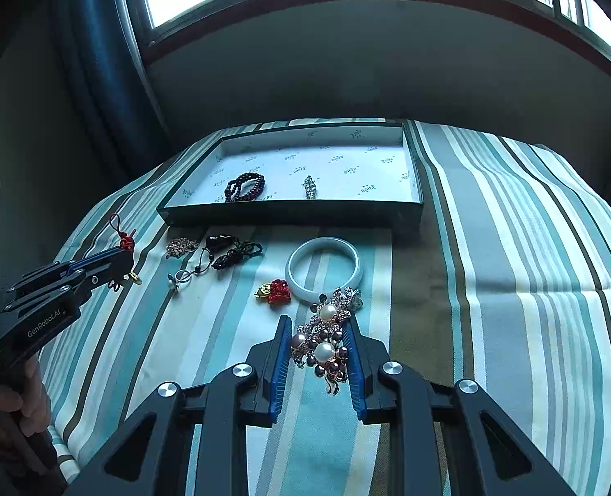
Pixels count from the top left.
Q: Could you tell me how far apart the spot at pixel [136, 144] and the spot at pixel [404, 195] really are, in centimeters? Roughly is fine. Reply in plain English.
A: The spot at pixel [404, 195] lies at a distance from the spot at pixel [136, 144] of about 89 cm.
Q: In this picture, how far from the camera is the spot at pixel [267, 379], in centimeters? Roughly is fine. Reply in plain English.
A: The spot at pixel [267, 379] lies at roughly 7 cm from the camera.
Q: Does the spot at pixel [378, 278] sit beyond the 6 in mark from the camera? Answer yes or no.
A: Yes.
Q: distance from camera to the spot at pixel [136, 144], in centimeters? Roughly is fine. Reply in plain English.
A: In this image, the depth of the spot at pixel [136, 144] is roughly 70 cm.
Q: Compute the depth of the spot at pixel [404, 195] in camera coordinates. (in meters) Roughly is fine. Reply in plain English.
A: The z-distance from the camera to the spot at pixel [404, 195] is 0.27 m.
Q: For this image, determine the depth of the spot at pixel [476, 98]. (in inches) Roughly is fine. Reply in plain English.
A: The spot at pixel [476, 98] appears at a camera distance of 21 in.
